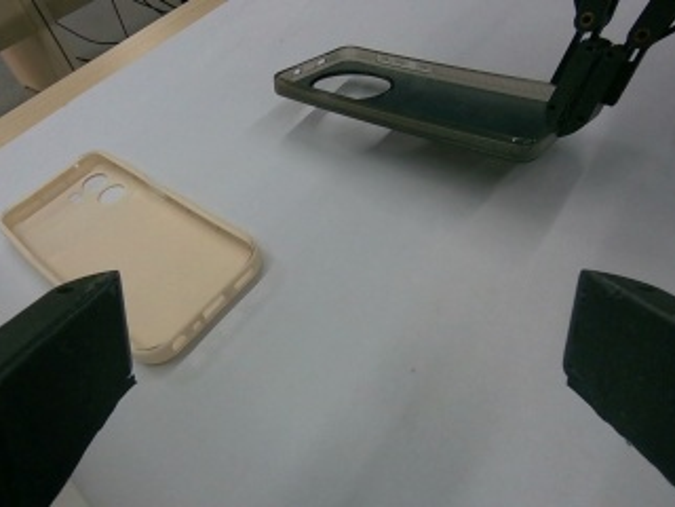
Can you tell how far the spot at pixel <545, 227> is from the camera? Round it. 24 centimeters
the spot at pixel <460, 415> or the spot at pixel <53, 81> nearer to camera The spot at pixel <460, 415>
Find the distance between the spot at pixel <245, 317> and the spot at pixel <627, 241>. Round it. 19 centimeters
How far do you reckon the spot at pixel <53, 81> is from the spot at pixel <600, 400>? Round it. 202 centimeters
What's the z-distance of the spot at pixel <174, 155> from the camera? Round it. 31 centimeters
